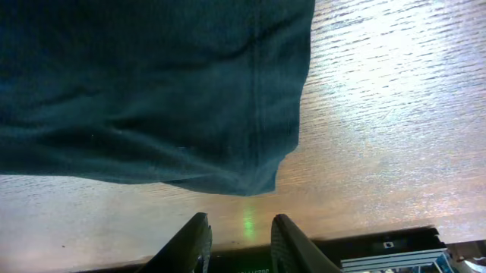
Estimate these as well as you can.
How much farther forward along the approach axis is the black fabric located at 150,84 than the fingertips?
Around 3.6cm

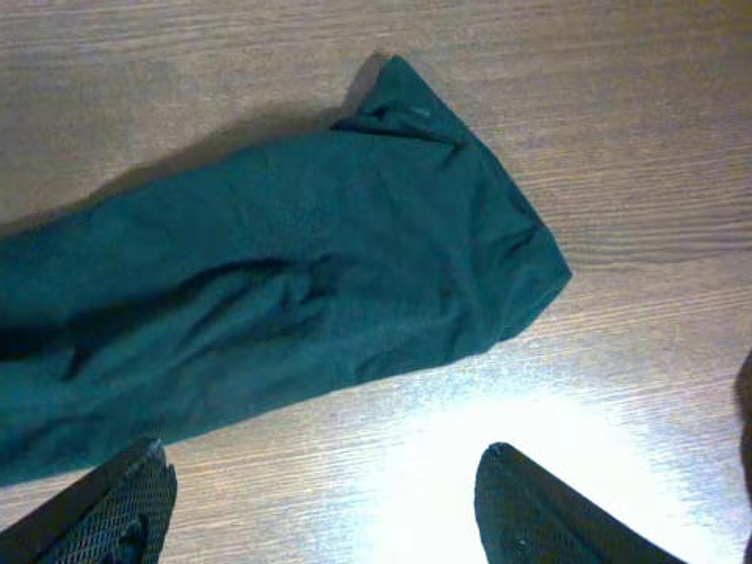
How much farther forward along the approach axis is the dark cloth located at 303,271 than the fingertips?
Around 18.7cm

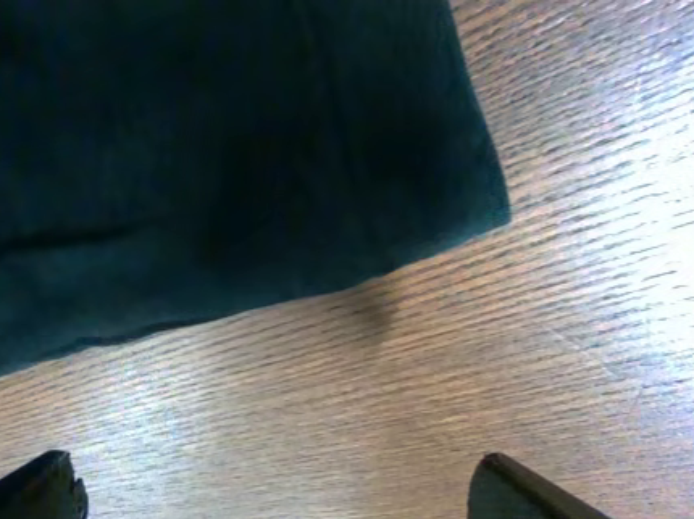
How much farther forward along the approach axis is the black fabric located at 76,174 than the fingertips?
Around 3.8cm

